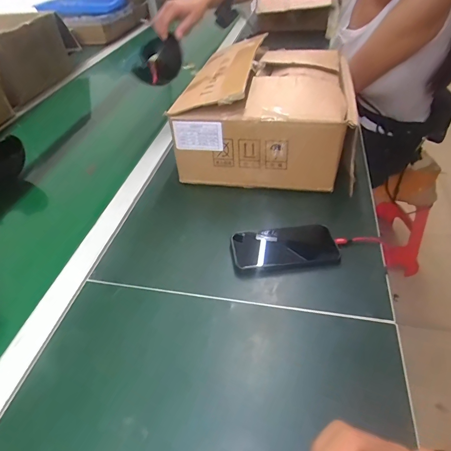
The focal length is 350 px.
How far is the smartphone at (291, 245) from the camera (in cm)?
50.5
